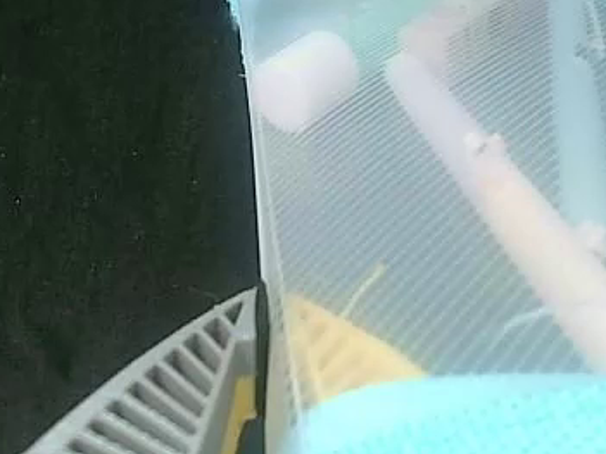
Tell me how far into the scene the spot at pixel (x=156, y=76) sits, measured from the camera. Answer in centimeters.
About 28.1 centimeters
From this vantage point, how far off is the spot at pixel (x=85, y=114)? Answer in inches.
About 11.1 inches
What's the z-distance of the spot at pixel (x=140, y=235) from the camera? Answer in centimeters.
About 28.3 centimeters
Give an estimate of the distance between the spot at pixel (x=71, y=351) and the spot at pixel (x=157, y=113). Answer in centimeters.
About 9.0 centimeters
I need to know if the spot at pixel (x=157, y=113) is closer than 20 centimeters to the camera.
No
